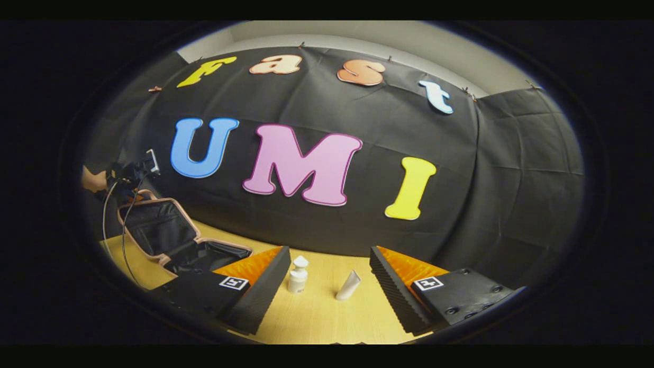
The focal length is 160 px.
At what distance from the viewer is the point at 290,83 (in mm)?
472

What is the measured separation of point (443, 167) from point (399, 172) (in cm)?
23.7

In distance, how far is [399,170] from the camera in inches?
21.24

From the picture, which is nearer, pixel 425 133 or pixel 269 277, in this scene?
pixel 269 277

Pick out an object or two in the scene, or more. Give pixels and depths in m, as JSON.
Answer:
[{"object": "small white bottle", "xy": [298, 274], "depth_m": 0.348}, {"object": "white tube", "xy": [349, 285], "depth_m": 0.338}]

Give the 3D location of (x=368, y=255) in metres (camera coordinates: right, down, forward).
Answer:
(0.183, 0.358, 0.631)

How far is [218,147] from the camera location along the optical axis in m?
0.476

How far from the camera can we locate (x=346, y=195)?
55.1 centimetres

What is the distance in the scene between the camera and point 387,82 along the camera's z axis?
0.477 m

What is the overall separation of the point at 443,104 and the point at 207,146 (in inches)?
41.36

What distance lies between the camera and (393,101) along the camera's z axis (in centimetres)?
49.3

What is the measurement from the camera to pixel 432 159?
1.756 ft

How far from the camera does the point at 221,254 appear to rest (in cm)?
43.9

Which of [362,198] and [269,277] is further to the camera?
[362,198]

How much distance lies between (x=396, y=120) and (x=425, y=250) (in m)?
0.709

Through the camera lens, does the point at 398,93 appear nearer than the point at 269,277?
No

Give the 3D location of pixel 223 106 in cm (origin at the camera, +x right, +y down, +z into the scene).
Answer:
(-43.1, -37.9, 46.5)

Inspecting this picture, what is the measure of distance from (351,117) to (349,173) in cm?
22.2
